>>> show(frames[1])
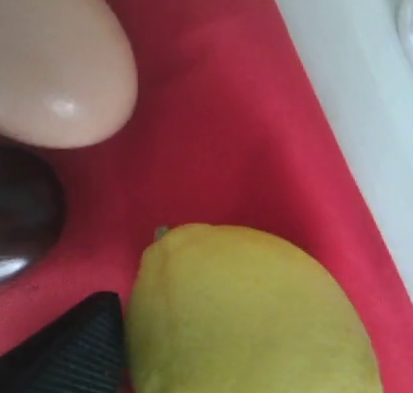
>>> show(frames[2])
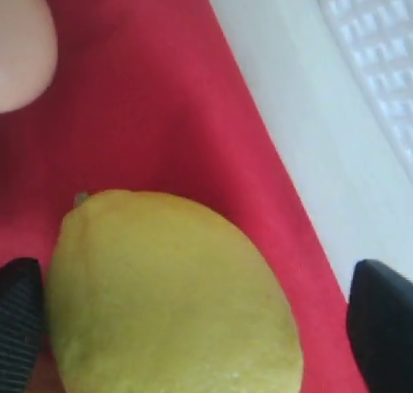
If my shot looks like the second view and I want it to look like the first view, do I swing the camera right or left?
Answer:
left
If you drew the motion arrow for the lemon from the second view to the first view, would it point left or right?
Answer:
right
